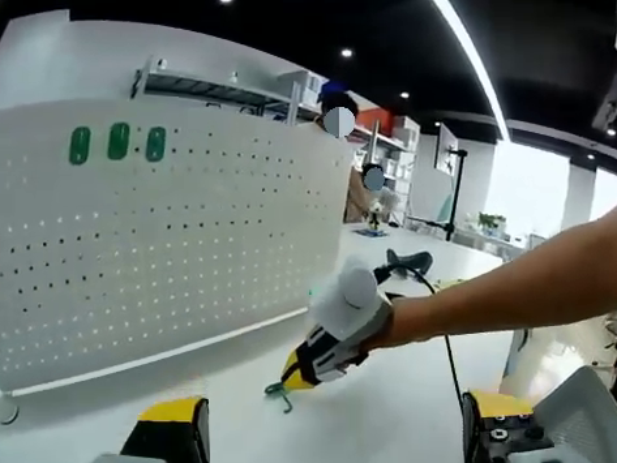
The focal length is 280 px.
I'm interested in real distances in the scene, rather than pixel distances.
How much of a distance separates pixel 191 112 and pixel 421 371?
53.7cm

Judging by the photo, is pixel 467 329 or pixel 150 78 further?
pixel 150 78

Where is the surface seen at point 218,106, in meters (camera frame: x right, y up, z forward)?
(-0.973, 1.361, 2.645)

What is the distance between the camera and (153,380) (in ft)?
1.012

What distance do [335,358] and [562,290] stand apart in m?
0.245

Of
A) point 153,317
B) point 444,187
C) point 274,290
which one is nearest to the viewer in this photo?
point 153,317

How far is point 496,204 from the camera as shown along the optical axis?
14.714 feet

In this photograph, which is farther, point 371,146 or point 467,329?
point 371,146

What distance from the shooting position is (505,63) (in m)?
2.233

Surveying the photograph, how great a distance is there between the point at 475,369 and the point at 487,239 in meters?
3.106

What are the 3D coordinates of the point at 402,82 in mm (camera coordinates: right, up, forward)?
(1452, 2494, 3879)

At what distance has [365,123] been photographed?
4.423 m

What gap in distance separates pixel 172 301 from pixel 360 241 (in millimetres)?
1106

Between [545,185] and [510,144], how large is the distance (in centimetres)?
109.7

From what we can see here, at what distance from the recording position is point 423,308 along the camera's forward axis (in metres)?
0.264

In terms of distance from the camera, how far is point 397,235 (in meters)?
1.715

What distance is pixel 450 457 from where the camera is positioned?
0.217 meters

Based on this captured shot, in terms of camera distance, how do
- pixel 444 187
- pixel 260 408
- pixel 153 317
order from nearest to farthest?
pixel 260 408, pixel 153 317, pixel 444 187

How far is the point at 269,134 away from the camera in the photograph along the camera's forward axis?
422 millimetres

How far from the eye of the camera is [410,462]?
0.717 feet

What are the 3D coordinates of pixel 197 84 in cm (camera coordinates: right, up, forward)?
(-98.5, 132.1, 204.9)

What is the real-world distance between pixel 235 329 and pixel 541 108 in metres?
4.914

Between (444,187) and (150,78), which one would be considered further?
(444,187)
